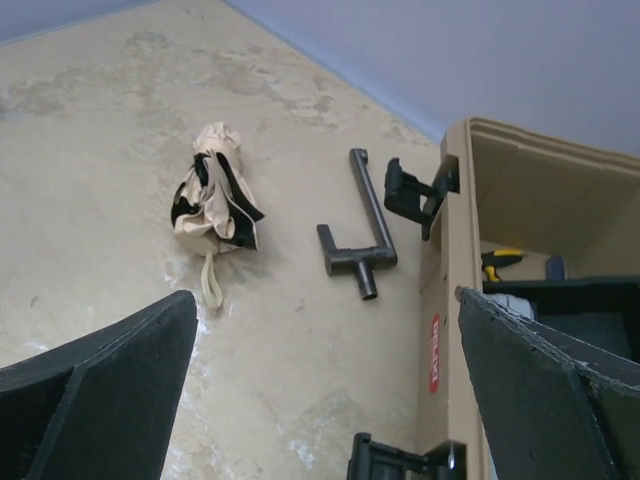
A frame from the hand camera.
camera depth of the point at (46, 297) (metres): 0.446
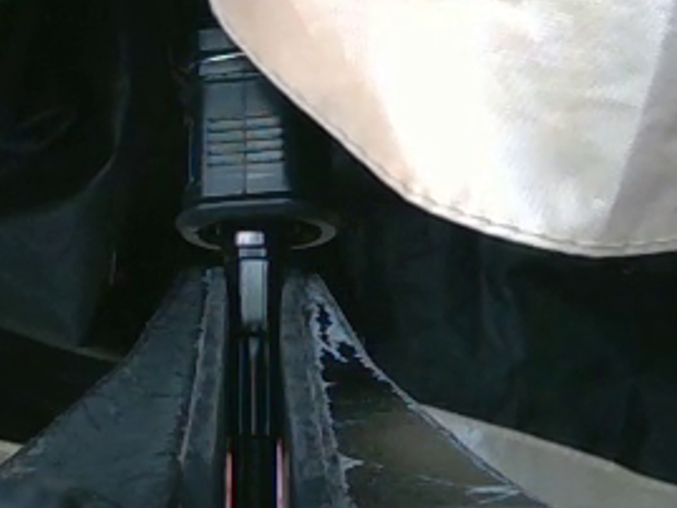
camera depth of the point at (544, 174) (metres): 0.131
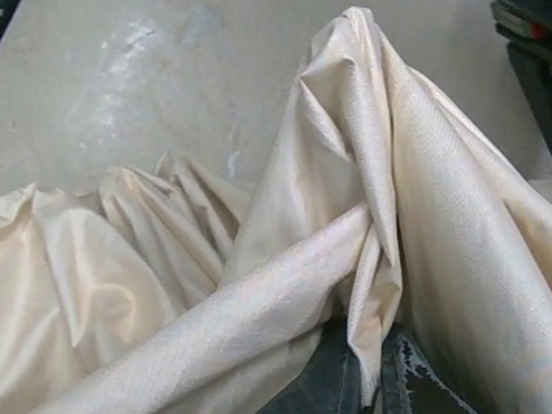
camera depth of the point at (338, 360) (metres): 0.112
